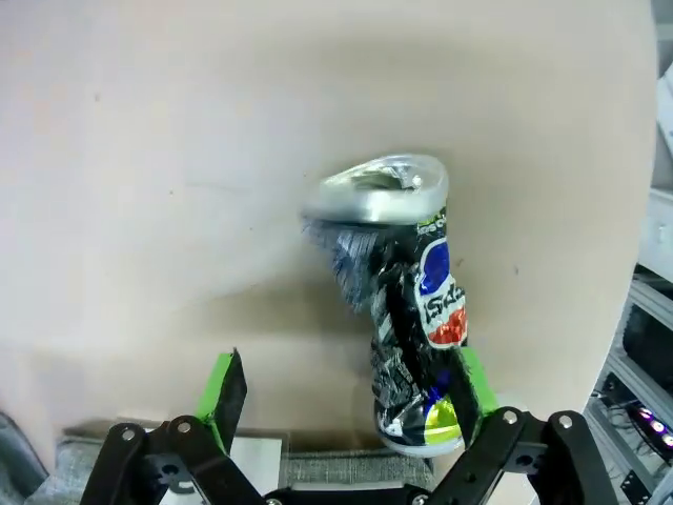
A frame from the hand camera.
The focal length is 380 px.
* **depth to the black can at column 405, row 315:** 14.7 cm
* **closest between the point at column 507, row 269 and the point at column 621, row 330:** the point at column 507, row 269
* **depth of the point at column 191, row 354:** 20.0 cm
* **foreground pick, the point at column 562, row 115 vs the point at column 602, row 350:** the point at column 562, row 115
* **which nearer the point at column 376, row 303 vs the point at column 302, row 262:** the point at column 376, row 303
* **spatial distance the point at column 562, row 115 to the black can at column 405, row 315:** 13.3 cm
